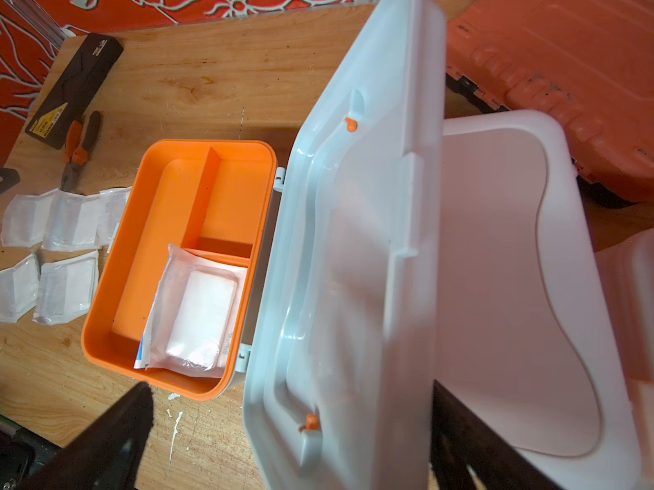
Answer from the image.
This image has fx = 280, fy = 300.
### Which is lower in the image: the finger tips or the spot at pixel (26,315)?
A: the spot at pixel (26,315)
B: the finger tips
B

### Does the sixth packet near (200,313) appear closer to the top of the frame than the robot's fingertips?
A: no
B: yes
B

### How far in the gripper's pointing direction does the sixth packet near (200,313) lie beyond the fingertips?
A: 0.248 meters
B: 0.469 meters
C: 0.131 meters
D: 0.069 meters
C

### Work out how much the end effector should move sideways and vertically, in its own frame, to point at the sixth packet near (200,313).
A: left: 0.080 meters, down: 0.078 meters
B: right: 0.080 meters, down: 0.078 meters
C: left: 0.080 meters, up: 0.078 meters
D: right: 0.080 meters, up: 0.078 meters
A

